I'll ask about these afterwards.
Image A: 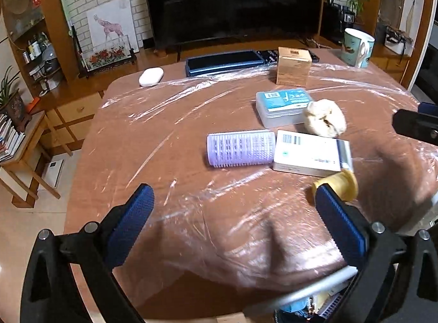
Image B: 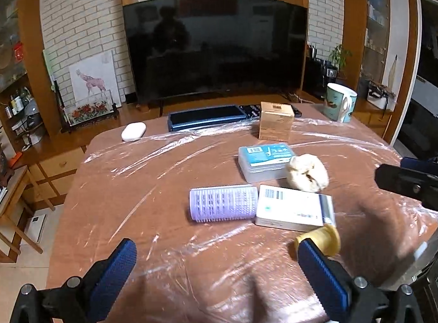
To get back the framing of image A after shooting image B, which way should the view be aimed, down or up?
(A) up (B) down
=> B
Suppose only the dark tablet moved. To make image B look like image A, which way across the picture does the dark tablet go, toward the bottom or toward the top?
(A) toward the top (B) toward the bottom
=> A
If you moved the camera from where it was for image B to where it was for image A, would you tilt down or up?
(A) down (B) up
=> A
